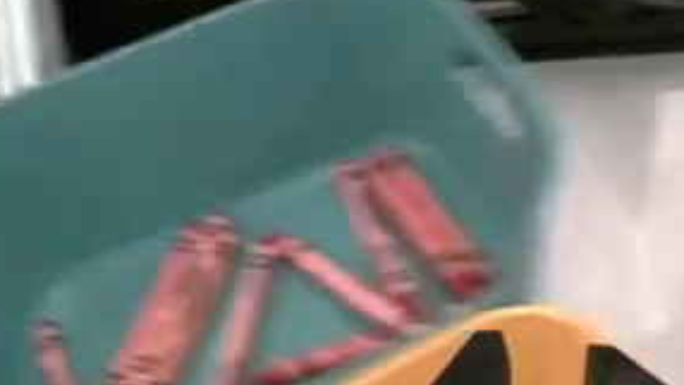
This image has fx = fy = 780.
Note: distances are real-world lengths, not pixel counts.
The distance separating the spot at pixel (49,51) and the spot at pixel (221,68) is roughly 89 millimetres.
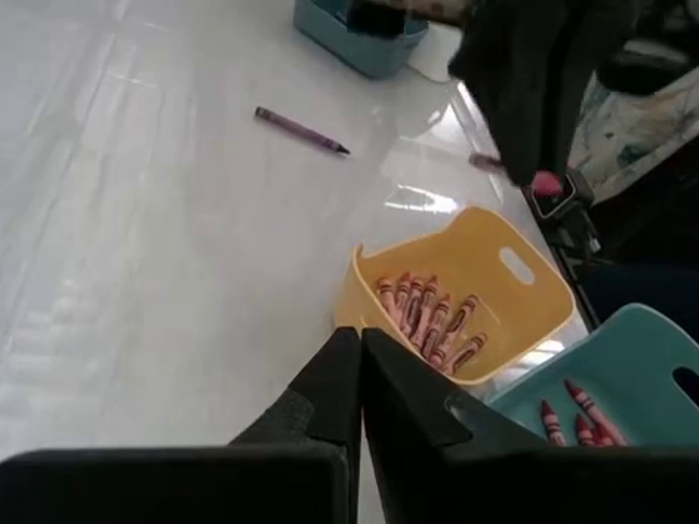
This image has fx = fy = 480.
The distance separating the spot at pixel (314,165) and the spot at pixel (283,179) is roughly 48 millimetres.
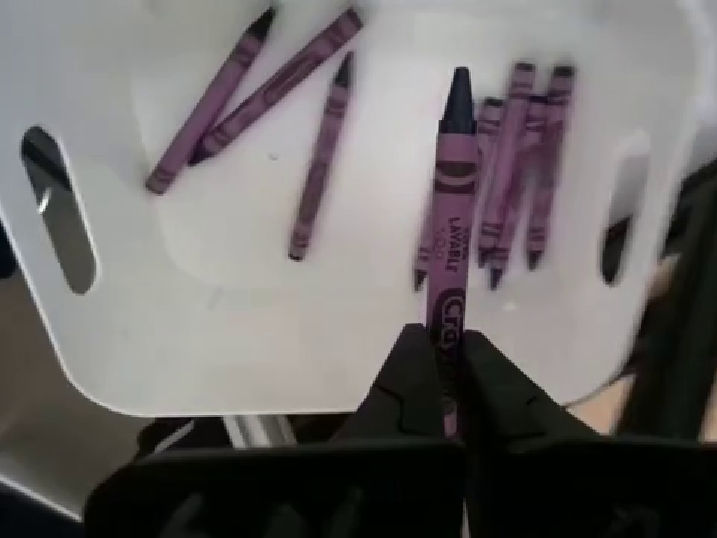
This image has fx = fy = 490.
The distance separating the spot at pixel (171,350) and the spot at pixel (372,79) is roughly 143 millimetres.
